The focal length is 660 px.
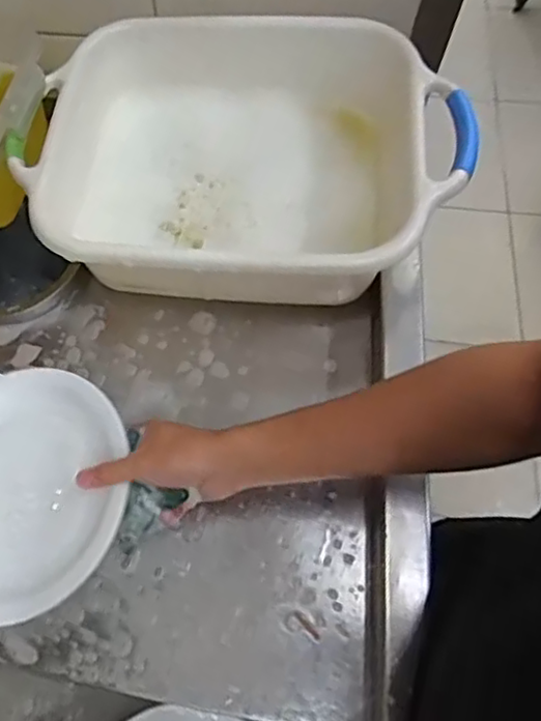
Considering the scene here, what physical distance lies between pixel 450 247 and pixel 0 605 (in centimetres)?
152.1

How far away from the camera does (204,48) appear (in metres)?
0.695

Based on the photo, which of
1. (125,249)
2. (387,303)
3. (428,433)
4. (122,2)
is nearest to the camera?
(428,433)

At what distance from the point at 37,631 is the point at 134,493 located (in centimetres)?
15.6

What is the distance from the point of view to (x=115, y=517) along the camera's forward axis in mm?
590

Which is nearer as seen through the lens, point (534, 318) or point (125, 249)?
point (125, 249)

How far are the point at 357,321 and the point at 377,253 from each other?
185mm

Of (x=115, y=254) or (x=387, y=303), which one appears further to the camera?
(x=387, y=303)

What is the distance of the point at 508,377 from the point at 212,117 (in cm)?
43.9

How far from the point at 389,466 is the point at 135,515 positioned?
221mm

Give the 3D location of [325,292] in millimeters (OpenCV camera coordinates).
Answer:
(54, -75, 699)

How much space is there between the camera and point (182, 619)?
0.621 meters

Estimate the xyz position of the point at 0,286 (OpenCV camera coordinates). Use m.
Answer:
(-0.437, -0.120, 0.998)

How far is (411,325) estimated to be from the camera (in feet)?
2.257

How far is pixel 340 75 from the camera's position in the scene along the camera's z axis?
2.300ft

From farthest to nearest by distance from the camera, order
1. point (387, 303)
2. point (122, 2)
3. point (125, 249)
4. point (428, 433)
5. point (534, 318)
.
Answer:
1. point (534, 318)
2. point (122, 2)
3. point (387, 303)
4. point (125, 249)
5. point (428, 433)

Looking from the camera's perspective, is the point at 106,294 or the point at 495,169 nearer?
the point at 106,294

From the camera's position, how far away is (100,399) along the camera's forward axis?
0.623 metres

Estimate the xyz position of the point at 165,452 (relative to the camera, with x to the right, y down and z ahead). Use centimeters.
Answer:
(-9.1, 7.3, 55.7)

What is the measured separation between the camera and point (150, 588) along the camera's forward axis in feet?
2.058

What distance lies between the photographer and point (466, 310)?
176.0cm

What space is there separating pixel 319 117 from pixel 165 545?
484 mm

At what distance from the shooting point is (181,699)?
0.594 meters
